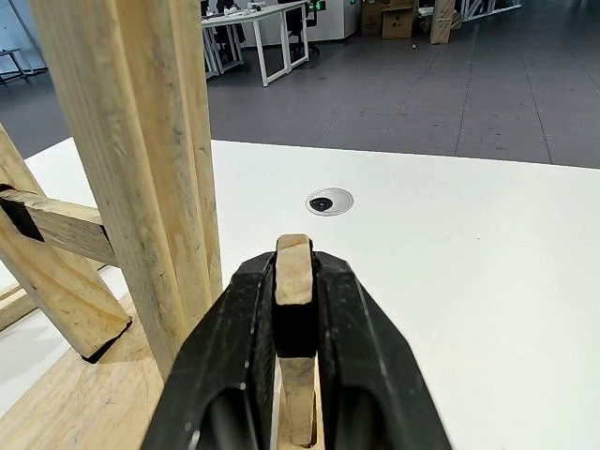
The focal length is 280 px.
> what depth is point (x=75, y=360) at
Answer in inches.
~9 inches
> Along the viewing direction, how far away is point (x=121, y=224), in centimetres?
~9 centimetres
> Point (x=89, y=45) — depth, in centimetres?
~7 centimetres
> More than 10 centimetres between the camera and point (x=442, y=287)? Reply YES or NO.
YES
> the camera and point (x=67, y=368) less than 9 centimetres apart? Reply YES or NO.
NO
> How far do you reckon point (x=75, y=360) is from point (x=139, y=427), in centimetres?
~9 centimetres
